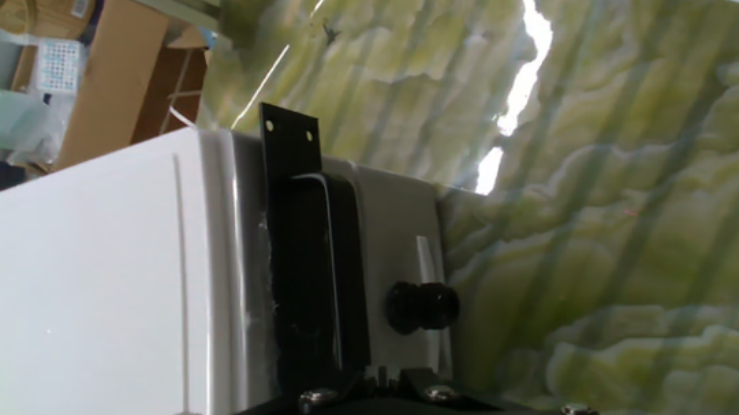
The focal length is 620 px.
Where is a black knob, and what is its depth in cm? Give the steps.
Location: (422, 303)
Edge pixels: (387, 308), (459, 308)
Size in pixels = 459 − 387 = 72 px
True size ≈ 3.9 cm
Depth = focal length × true size ÷ size in pixels = 620 × 3.9 ÷ 72 = 33.6 cm
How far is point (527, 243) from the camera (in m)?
0.386
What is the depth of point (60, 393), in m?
0.298
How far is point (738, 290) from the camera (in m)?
0.321
